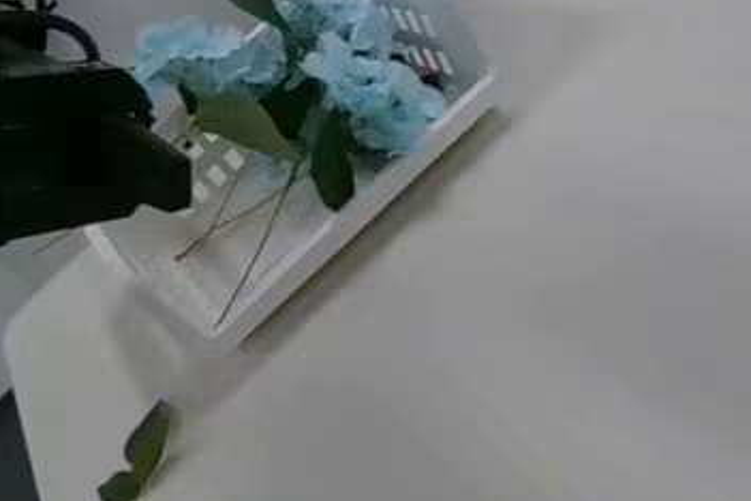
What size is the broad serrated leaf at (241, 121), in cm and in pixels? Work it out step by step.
Physical size: about 7.8 cm
Opposite edges: (200, 108), (284, 136)
Size in pixels = sqrt((284 - 200)^2 + (136 - 108)^2) = 89 px
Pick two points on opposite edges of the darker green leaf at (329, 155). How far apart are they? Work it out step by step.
Physical size: about 7.5 cm
Opposite edges: (326, 119), (335, 209)
Size in pixels = sqrt((335 - 326)^2 + (209 - 119)^2) = 90 px
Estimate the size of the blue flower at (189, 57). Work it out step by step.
Physical size: about 13.8 cm
Opposite edges: (136, 53), (285, 66)
Size in pixels = sqrt((285 - 136)^2 + (66 - 53)^2) = 150 px
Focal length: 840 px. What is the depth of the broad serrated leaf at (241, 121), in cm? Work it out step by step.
Distance from the camera = focal length * physical size / size in pixels = 840 * 7.8 / 89 = 73.6 cm
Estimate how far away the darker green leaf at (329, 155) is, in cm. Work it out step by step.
Distance from the camera = focal length * physical size / size in pixels = 840 * 7.5 / 90 = 70.0 cm
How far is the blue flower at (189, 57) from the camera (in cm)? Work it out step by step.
Distance from the camera = focal length * physical size / size in pixels = 840 * 13.8 / 150 = 77.3 cm
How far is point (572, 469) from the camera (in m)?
0.47
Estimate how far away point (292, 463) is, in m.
0.60
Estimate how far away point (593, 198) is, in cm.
58.9
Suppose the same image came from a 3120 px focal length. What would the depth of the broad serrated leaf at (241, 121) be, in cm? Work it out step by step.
Distance from the camera = focal length * physical size / size in pixels = 3120 * 7.8 / 89 = 273.4 cm
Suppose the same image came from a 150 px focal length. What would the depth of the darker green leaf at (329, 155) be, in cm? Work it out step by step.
Distance from the camera = focal length * physical size / size in pixels = 150 * 7.5 / 90 = 12.5 cm
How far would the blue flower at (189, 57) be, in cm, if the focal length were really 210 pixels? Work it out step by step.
Distance from the camera = focal length * physical size / size in pixels = 210 * 13.8 / 150 = 19.3 cm
